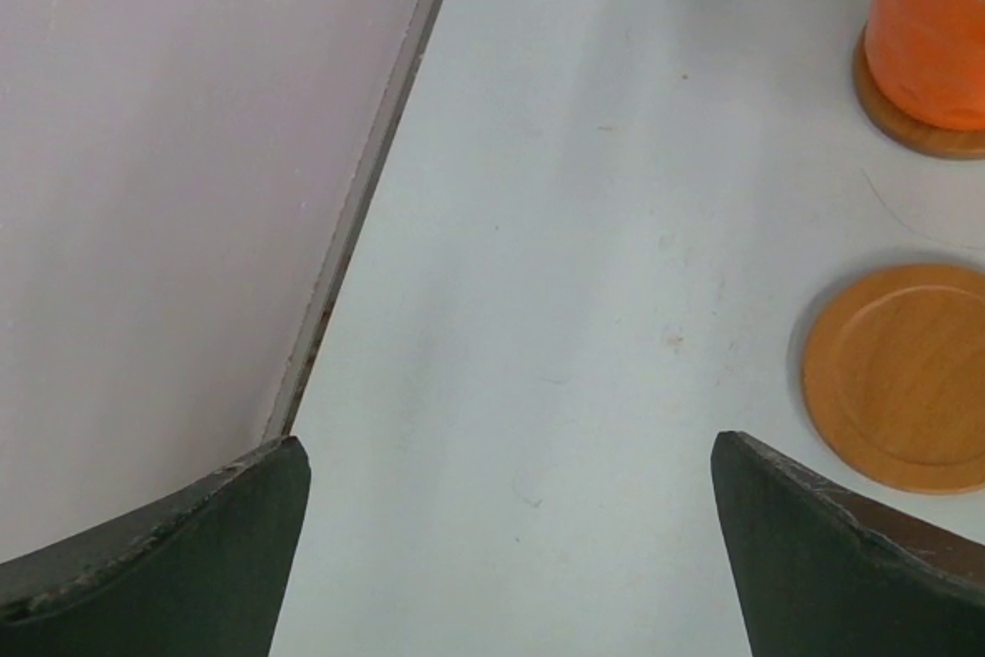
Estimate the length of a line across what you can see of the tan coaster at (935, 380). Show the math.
Actual span ≈ 8.9 cm
Edge pixels: (934, 263), (934, 493)
Span in the image = 493 - 263 = 230 px
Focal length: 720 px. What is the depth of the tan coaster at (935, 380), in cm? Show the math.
Distance from the camera = focal length * actual span / span in the image = 720 * 8.9 / 230 = 27.9 cm
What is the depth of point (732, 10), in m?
0.34
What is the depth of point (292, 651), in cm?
33.1
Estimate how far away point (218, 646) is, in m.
0.10
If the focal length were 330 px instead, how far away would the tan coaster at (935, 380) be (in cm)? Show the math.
Distance from the camera = focal length * actual span / span in the image = 330 * 8.9 / 230 = 12.8 cm
